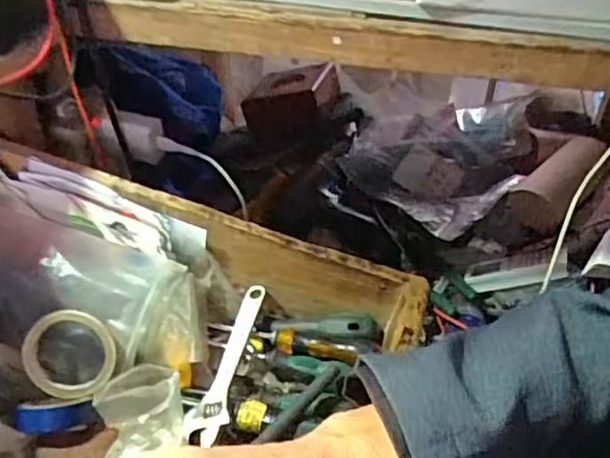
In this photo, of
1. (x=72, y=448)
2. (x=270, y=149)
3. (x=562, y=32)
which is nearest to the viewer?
(x=72, y=448)

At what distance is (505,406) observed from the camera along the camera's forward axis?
31.5 centimetres

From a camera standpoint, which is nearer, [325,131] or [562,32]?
[562,32]

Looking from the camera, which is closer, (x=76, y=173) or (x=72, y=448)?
(x=72, y=448)

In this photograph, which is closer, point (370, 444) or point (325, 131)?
point (370, 444)

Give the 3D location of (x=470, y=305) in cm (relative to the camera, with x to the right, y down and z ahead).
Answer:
(19.8, 9.3, 76.0)

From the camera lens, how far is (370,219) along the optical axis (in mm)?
845

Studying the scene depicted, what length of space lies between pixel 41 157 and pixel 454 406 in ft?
1.219

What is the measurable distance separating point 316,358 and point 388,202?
39.9cm

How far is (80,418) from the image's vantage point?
0.417 meters

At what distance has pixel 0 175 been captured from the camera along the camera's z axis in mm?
505

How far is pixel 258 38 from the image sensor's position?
533mm

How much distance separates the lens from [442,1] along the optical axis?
504mm

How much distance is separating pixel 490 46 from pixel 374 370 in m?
0.291

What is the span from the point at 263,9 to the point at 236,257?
19.9cm

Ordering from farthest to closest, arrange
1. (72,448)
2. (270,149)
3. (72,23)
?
(270,149) → (72,23) → (72,448)

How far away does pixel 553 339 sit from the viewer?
1.132 feet

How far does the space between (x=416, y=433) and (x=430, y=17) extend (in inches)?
13.21

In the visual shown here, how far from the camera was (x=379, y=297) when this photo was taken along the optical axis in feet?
1.667

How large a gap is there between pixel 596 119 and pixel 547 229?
0.588 ft

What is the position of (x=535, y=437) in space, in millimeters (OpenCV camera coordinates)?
(119, 108, 321)

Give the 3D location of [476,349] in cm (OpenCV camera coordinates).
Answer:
(9.8, 6.9, 36.0)

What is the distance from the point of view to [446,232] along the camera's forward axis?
79.7 centimetres
